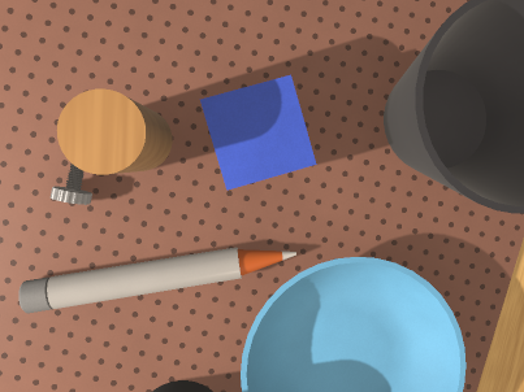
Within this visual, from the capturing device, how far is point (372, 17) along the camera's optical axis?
0.982 feet

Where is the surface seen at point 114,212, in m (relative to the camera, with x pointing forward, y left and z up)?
(0.303, 0.078, -0.008)

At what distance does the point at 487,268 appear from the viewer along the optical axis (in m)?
0.310

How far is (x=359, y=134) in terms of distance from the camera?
11.94 inches

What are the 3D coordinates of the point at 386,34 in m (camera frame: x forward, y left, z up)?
(0.300, -0.070, 0.091)

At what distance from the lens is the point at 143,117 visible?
225 mm

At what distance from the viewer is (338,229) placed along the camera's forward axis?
30.6 centimetres

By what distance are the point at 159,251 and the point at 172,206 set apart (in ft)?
0.082

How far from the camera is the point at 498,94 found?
28.4cm

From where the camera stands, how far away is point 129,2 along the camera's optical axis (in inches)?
11.65

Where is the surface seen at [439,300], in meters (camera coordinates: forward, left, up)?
(0.283, -0.093, -0.055)

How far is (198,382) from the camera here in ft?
1.016

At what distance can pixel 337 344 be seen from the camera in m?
0.306
